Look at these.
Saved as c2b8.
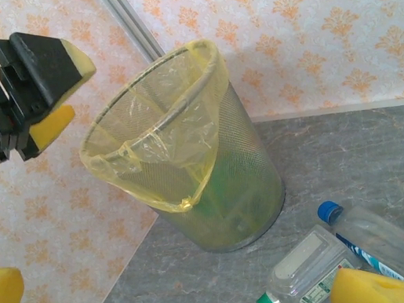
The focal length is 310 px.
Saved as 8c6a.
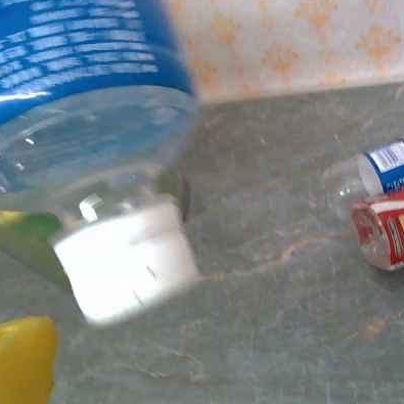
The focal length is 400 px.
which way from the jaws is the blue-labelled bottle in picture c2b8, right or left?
right
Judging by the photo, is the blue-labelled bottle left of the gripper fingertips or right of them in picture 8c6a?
left
